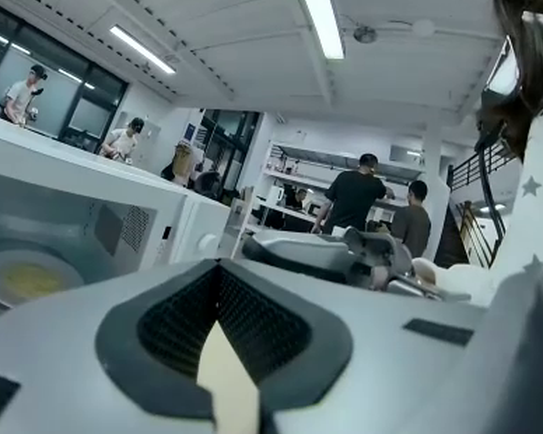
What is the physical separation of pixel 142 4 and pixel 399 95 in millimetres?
3933

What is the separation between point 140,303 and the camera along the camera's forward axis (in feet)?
0.21

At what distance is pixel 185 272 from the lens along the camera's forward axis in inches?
3.68

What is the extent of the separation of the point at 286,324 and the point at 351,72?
3.27 metres

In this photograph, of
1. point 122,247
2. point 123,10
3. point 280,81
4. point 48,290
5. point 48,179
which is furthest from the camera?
point 280,81

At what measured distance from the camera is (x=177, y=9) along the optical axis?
5.387 feet

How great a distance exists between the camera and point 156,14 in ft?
5.67

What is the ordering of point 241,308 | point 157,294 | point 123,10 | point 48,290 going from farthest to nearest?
point 123,10
point 48,290
point 241,308
point 157,294

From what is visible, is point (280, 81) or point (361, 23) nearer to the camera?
point (361, 23)

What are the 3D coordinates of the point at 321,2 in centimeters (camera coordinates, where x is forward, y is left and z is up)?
(121.0, -54.0, 170.2)

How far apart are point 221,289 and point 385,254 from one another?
0.463 feet

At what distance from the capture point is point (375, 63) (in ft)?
7.11

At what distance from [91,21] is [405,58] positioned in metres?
4.80

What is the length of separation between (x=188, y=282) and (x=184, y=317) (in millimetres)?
16

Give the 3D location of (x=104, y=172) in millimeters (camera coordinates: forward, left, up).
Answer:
(186, 186, 41)

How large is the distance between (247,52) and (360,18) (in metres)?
1.66

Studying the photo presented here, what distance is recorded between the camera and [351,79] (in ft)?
8.54

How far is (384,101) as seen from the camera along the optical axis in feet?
9.65

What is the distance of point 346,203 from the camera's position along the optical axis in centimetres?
199.0

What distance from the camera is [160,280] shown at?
8.2 centimetres

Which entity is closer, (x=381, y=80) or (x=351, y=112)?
(x=381, y=80)

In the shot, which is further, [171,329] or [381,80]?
[381,80]

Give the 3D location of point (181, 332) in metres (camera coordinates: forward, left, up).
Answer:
(0.084, 0.036, -0.052)
